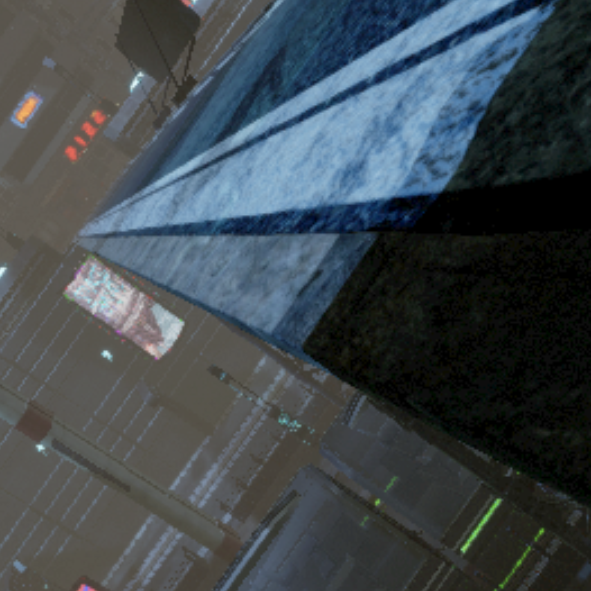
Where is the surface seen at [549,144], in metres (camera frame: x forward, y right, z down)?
(1.23, 0.39, -0.24)

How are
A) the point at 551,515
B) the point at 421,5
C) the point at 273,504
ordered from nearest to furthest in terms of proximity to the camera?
the point at 421,5 < the point at 551,515 < the point at 273,504

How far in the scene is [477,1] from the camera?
1999mm

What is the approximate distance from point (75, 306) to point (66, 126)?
14.2m

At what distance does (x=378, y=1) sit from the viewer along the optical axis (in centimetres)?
329

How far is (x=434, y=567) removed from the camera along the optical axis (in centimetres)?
1650

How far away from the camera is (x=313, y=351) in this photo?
4.40ft

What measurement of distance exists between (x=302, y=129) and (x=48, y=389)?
3653 centimetres

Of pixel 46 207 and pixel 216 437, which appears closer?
pixel 216 437

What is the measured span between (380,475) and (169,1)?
16.0 metres

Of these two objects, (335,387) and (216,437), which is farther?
(216,437)

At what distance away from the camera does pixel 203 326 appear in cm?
3890

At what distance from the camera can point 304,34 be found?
16.1 ft

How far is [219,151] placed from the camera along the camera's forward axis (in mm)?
4906

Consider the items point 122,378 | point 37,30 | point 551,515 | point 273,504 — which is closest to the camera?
point 551,515

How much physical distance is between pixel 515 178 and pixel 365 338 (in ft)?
1.19

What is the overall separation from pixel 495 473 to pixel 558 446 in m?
13.5

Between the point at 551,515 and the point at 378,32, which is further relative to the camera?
the point at 551,515

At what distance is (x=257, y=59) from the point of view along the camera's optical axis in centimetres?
702

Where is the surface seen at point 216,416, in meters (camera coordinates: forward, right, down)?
(39.75, -4.59, 6.87)

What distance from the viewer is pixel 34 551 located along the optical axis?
36.9 m

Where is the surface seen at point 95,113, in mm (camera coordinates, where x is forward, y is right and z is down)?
(47979, -13732, -12222)

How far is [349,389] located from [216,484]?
30.3 feet
